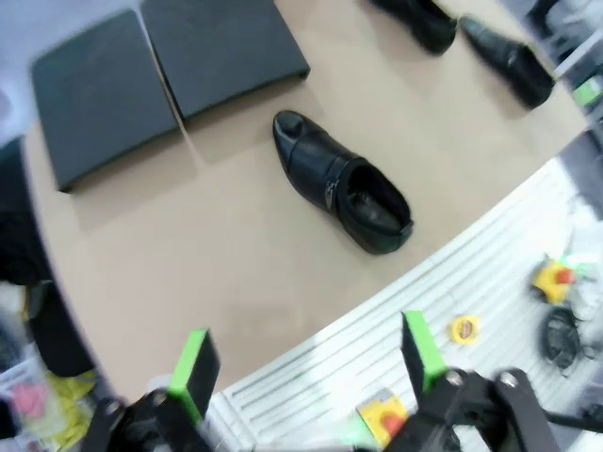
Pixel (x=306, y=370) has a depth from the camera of 23.7 inches.
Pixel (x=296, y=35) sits 23.1 inches from the camera.
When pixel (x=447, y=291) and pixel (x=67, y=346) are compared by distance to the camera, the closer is pixel (x=447, y=291).
